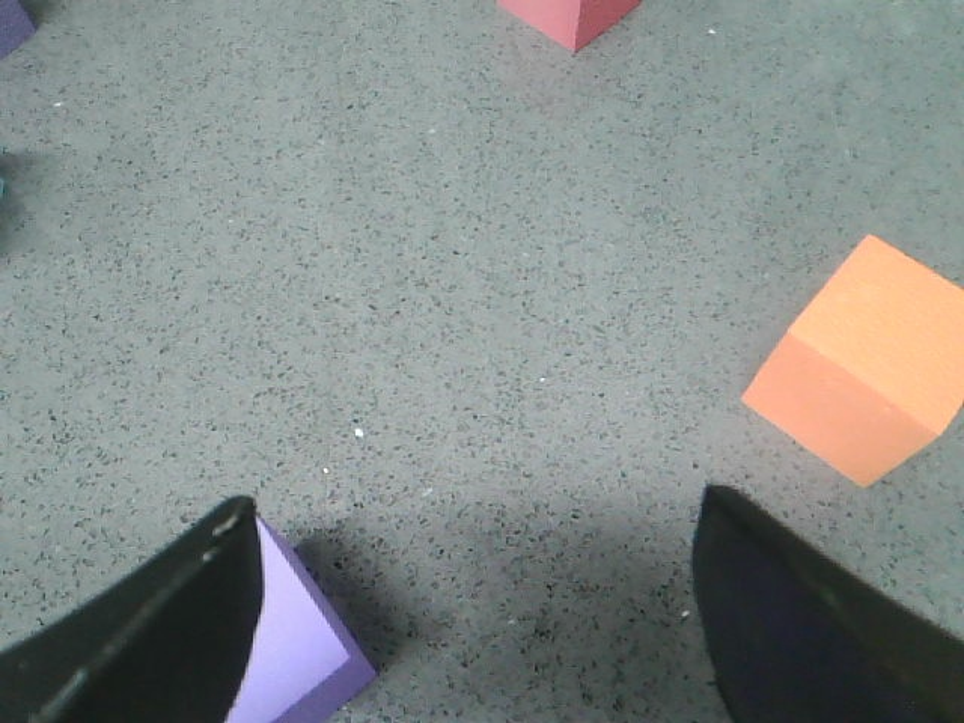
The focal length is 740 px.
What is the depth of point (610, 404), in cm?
32.6
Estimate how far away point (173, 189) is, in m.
0.383
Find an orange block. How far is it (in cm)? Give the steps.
Position in the image: (862, 383)
Endpoints: (815, 452), (939, 278)
Apparent span = √((939 - 815)² + (452 - 278)²) = 214 px
Real span ≈ 8.2 cm
Depth = focal length × real span / apparent span = 740 × 8.2 / 214 = 28.4 cm
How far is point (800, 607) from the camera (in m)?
0.084
